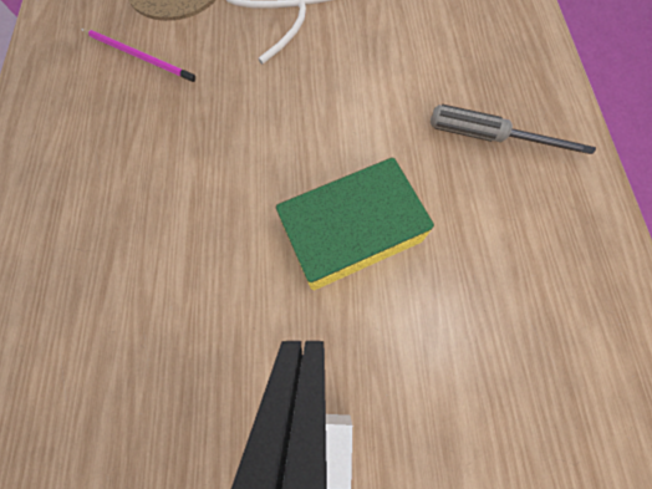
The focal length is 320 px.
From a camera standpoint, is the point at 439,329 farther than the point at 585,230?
No

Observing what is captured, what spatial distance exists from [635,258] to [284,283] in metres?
0.269

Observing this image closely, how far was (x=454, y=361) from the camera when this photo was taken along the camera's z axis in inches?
8.66

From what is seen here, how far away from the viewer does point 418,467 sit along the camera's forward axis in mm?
200

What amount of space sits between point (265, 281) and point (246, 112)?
16.0 centimetres

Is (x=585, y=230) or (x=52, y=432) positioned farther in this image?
(x=585, y=230)

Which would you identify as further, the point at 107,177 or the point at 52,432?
the point at 107,177

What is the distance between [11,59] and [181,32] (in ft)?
0.548

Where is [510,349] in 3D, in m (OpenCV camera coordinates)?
(0.130, 0.074, 0.221)

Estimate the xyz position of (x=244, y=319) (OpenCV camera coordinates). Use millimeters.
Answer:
(-60, 55, 235)

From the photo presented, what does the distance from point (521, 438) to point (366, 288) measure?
0.140 meters

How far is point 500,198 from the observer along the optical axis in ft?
0.852

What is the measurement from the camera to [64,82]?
31.5cm

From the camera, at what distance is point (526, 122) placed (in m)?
0.283

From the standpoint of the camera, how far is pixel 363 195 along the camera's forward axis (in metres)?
0.229

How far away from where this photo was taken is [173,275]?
248 mm

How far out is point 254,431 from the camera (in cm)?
6.1
